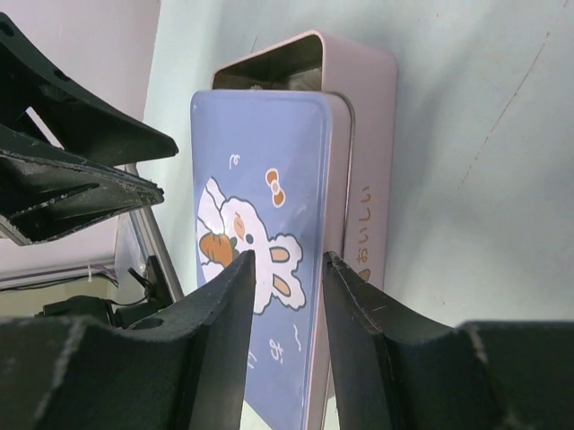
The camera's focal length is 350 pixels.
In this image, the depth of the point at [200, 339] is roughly 6.3 cm.
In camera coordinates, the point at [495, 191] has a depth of 14.8 cm.
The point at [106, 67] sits 50.6 cm from the camera.
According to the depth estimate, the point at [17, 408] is 3.0 cm from the camera.
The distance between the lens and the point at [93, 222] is 21.3 cm.
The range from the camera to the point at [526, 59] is 13.6 cm.
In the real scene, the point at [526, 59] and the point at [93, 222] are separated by 23.6 cm, point to point.
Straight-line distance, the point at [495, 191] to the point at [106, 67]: 54.7 cm.
